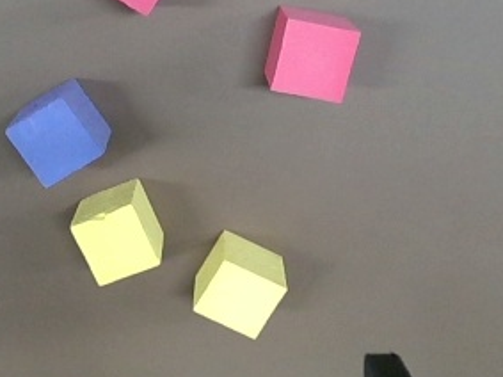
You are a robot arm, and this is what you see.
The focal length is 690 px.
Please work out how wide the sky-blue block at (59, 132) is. About 7.3 centimetres
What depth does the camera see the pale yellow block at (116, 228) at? About 59.0 centimetres
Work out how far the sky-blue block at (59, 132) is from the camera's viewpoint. About 56.0 centimetres
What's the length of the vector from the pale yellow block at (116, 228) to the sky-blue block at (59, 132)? About 9.8 centimetres
